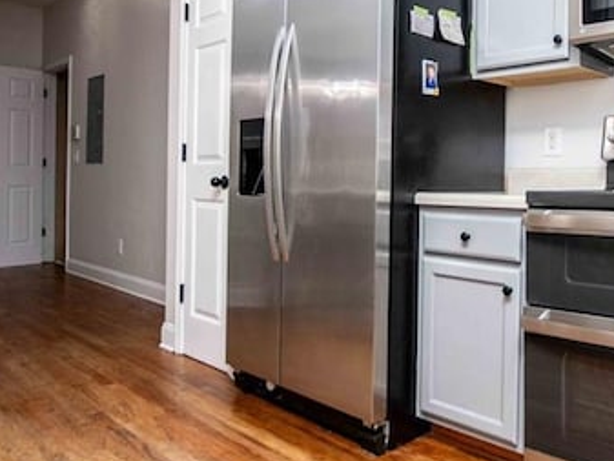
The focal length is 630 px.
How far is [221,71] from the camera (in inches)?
125

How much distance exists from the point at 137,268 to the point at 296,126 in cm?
324

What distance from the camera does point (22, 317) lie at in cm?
443

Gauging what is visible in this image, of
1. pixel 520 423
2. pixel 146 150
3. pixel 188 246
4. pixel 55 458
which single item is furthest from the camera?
pixel 146 150

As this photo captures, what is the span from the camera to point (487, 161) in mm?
2401

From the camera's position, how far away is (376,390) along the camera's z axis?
210 centimetres

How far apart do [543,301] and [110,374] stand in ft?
7.16

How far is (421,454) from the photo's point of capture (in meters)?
2.10

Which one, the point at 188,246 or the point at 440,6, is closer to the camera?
the point at 440,6

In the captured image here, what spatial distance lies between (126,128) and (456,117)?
3.73 m

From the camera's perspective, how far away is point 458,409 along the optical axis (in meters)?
2.03

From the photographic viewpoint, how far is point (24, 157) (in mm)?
6929

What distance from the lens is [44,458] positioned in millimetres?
2201

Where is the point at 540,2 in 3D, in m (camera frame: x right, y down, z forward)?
(0.80, -0.78, 2.06)

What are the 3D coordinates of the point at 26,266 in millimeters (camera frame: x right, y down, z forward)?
(-2767, 367, 6859)

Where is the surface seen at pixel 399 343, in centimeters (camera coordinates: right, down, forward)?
(33, 39, 216)

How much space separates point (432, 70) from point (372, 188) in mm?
496

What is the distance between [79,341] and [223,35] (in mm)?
1897

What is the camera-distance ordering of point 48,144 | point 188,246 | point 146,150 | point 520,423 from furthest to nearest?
1. point 48,144
2. point 146,150
3. point 188,246
4. point 520,423

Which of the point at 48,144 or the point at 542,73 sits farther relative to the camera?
the point at 48,144

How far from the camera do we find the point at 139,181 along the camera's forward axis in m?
5.23

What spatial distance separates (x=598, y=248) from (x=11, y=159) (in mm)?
6457

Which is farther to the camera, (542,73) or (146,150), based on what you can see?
(146,150)
